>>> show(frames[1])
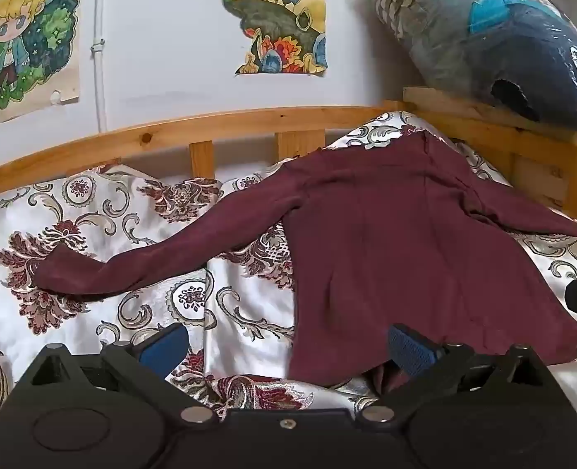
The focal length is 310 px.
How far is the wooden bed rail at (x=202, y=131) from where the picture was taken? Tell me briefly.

Its depth is about 57.4 centimeters.

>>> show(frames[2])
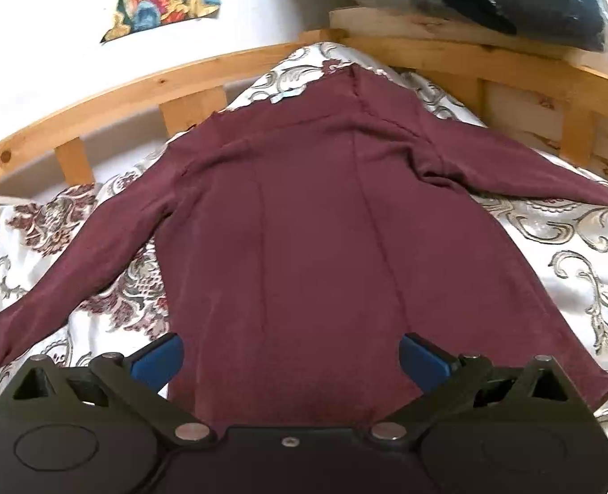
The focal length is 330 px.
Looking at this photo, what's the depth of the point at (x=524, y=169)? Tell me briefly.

Somewhere near 33.3 centimeters.

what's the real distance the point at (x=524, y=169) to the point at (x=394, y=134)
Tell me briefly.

17.0 centimeters or so.

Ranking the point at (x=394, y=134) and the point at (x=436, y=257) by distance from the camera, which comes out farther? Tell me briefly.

The point at (x=394, y=134) sits farther back.

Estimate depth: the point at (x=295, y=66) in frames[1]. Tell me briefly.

66.9 centimeters or so.

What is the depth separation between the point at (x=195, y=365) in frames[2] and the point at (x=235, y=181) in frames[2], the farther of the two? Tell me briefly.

The point at (x=235, y=181) in frames[2] is 13.5 centimeters farther back.

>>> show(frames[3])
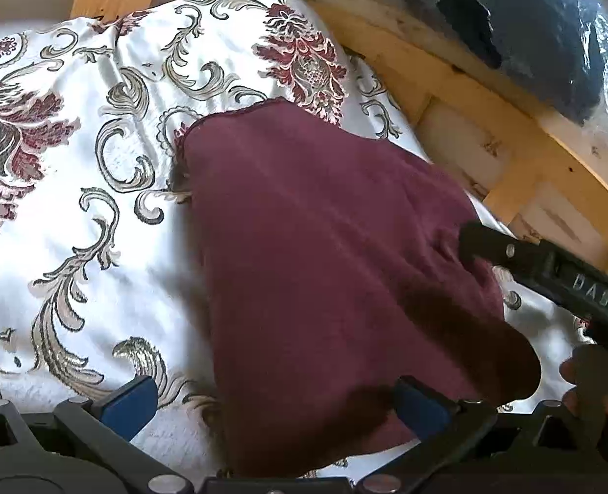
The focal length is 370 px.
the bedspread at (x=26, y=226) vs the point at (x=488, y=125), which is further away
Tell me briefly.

Probably the point at (x=488, y=125).

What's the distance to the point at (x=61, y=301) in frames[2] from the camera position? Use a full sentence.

The camera is 27.7 centimeters from the point at (x=61, y=301) in frames[2].

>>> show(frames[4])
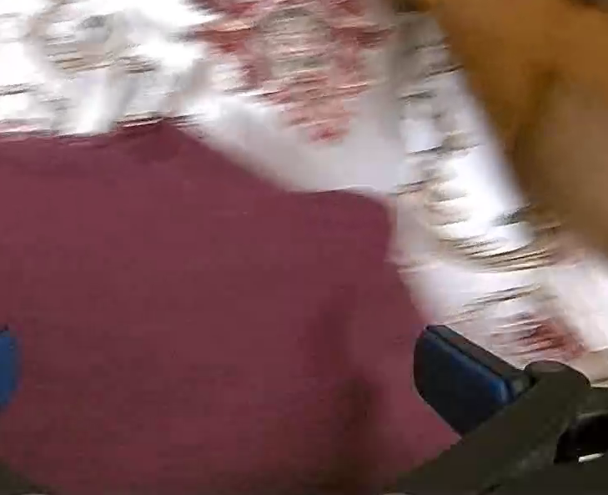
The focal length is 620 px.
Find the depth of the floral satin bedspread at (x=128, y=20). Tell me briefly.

36.7 centimeters from the camera.

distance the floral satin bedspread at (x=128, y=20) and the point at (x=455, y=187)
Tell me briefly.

That's roughly 23.2 centimeters.

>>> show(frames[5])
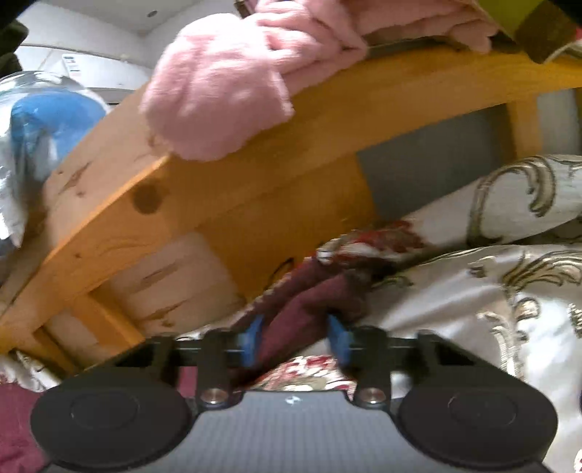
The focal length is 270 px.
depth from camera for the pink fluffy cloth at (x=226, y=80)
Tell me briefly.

Approximately 9.9 centimeters.

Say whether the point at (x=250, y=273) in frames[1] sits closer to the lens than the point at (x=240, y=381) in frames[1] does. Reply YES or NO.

NO

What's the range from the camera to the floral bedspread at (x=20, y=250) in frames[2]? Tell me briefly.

It's about 34.1 centimeters away.

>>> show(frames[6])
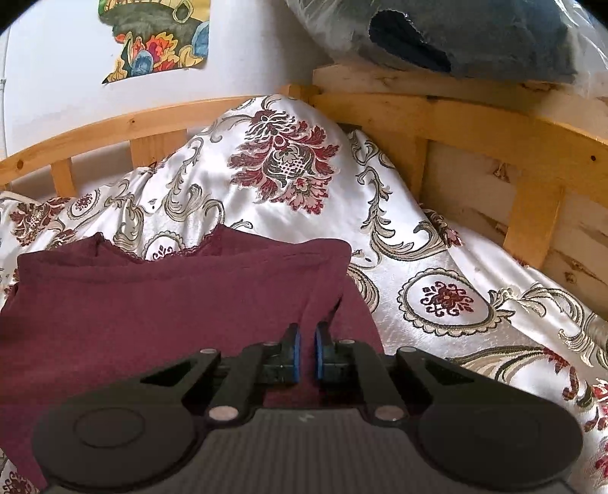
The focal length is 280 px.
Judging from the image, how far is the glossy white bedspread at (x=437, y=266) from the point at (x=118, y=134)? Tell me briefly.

I'd say 56.4 centimeters.

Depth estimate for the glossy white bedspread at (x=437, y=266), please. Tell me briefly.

Estimated at 21.4 centimeters.

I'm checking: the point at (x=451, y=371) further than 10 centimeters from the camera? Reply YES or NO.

NO

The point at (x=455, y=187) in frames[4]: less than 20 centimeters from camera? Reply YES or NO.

NO

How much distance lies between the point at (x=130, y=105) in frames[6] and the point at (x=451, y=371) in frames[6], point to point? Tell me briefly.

roughly 66.3 centimeters

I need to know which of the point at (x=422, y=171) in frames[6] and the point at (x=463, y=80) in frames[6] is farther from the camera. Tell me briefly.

The point at (x=422, y=171) in frames[6], by depth.

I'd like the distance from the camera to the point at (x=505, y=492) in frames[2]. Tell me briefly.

Roughly 3.6 centimeters from the viewpoint.

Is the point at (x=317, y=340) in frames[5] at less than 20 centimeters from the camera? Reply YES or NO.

YES

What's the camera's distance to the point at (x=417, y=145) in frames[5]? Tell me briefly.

About 16.5 centimeters from the camera.

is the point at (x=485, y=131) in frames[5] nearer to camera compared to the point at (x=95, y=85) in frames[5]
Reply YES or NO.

YES

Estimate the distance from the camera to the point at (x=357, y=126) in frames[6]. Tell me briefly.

40.3 centimeters, roughly.

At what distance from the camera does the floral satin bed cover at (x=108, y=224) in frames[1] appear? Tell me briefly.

About 43.8 centimeters from the camera.

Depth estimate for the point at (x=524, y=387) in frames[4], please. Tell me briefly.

9.4 centimeters, roughly.

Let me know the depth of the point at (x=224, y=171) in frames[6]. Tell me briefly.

33.1 centimeters.

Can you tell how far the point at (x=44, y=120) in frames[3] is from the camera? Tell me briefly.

About 22.7 centimeters from the camera.

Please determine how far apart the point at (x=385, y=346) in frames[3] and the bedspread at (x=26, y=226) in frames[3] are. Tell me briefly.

About 23.4 centimeters.

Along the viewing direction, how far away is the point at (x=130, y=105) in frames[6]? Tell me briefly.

Looks like 43.5 centimeters.

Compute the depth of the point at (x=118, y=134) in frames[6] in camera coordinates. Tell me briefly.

Around 40.6 centimeters.

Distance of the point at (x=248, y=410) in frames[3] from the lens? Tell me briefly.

Around 15.0 centimeters.

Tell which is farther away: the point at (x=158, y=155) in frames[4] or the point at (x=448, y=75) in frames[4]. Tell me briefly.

The point at (x=448, y=75) in frames[4] is deeper.

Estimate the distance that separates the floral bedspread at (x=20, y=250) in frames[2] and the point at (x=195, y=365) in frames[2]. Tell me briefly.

Around 34.0 centimeters, point to point.

